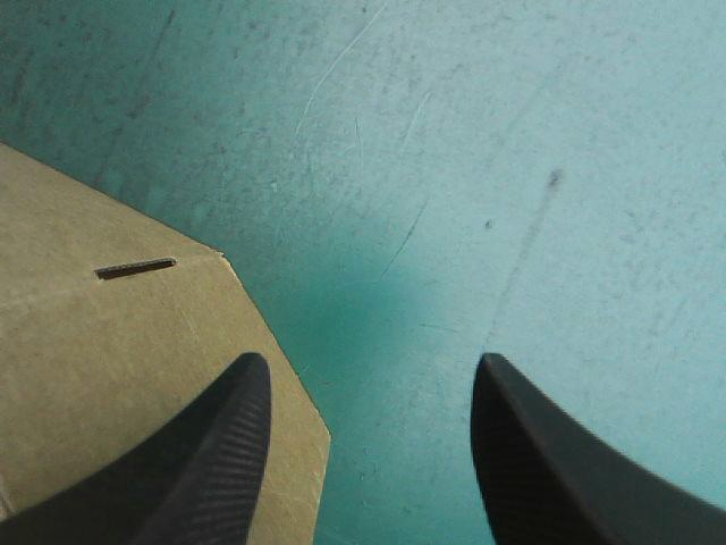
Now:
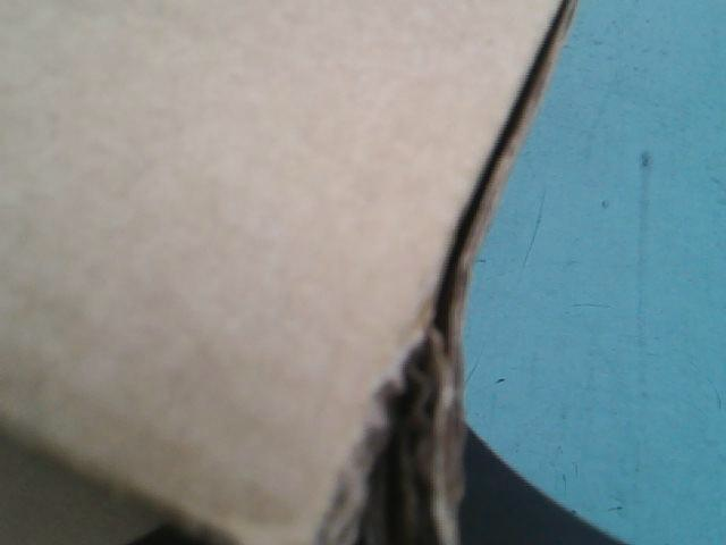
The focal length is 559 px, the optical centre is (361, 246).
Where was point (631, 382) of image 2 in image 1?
[453, 408]
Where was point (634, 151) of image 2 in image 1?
[546, 166]
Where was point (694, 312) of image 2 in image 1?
[545, 353]
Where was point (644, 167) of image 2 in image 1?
[551, 187]
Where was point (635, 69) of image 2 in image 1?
[587, 59]
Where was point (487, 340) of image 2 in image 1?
[323, 347]
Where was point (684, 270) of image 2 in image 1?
[551, 309]
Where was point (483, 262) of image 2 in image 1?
[340, 267]
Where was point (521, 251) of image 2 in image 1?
[382, 263]
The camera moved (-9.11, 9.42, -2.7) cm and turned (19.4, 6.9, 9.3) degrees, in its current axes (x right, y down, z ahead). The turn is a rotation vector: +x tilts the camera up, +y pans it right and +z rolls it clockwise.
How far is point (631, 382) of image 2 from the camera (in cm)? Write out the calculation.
In image 1: (453, 408)
Lens distortion: small
Without the rotation = (453, 408) rotated by (-19.4, -6.9, -9.3) degrees = (440, 624)
Parallax in y = 624 - 382 = 242 px
Pixels from centre = 624 - 246 = 378 px
Depth = (focal length * move down - pixels from centre * move ahead) / parallax = (559 * 9.42 - 378 * (-2.7)) / 242 = (5265.78 - (-1020.6)) / 242 = 6286.38 / 242 = 26.0 cm
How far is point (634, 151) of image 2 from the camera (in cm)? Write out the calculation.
In image 1: (546, 166)
Lens distortion: small
Without the rotation = (546, 166) rotated by (-19.4, -6.9, -9.3) degrees = (474, 333)
Parallax in y = 333 - 151 = 182 px
Pixels from centre = 333 - 246 = 87 px
Depth = (focal length * move down - pixels from centre * move ahead) / parallax = (559 * 9.42 - 87 * (-2.7)) / 182 = (5265.78 - (-234.9)) / 182 = 5500.68 / 182 = 30.2 cm
